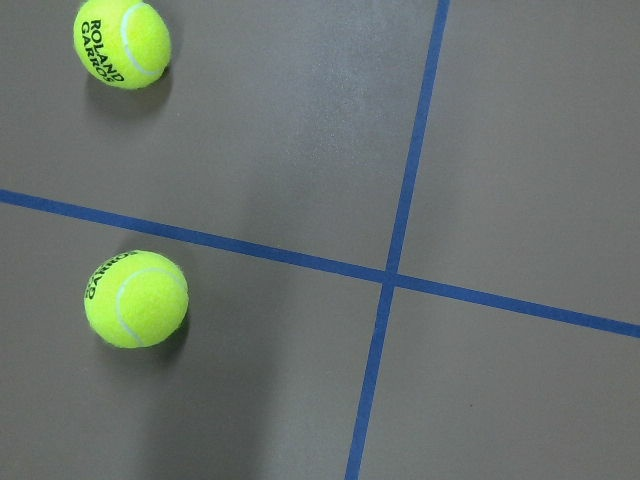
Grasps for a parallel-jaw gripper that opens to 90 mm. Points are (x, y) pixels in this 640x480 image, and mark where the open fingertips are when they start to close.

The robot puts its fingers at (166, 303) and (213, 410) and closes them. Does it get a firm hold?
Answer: No

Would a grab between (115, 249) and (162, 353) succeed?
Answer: Yes

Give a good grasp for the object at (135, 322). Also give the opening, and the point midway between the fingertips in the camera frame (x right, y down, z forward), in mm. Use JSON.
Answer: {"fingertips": [[141, 362], [142, 237]], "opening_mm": 88, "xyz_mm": [-127, 43, 328]}

